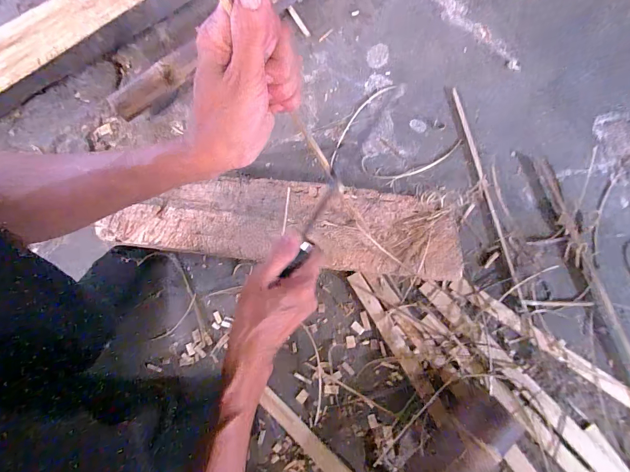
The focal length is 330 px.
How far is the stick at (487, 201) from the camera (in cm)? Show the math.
Edges: (454, 87), (517, 306)
Physical span ≈ 35.6 cm
Span in the image = √((517 - 454)² + (306 - 87)²) = 228 px
Depth = focal length · physical span / span in the image = 330 · 35.6 / 228 = 51.5 cm
